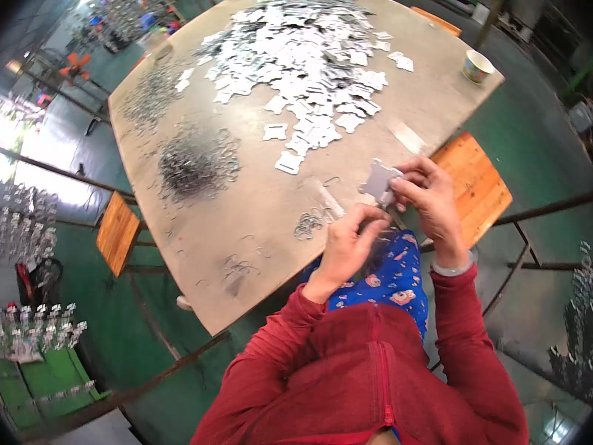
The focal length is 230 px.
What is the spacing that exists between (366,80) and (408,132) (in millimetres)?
175

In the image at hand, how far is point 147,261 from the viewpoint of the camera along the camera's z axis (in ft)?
4.58

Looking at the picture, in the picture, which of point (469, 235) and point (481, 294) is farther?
point (481, 294)

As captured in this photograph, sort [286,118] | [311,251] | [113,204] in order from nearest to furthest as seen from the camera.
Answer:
[311,251] → [286,118] → [113,204]

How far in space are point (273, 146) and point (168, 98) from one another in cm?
47.4

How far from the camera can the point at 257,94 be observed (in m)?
0.53

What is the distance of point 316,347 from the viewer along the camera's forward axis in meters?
0.36

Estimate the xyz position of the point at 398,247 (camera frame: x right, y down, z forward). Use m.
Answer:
(0.315, 0.077, 0.652)

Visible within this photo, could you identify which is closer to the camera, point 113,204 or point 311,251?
point 311,251

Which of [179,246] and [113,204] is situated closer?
[179,246]

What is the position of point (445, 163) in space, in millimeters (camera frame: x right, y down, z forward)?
(464, -185, 579)

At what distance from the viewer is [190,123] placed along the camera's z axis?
55.8cm

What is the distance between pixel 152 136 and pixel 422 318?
3.037 ft

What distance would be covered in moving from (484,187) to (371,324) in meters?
0.58

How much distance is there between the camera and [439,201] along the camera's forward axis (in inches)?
9.05

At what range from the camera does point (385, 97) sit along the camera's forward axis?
46.7 centimetres

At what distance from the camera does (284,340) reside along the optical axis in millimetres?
314

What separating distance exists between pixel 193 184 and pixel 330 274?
38.7cm

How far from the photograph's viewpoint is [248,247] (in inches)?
18.80

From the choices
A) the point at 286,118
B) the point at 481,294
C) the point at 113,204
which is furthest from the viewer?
the point at 481,294

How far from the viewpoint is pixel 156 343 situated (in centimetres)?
119.0

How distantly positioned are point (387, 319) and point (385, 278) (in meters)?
0.20

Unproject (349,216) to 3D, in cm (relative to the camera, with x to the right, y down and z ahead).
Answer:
(6.8, -0.8, 28.7)
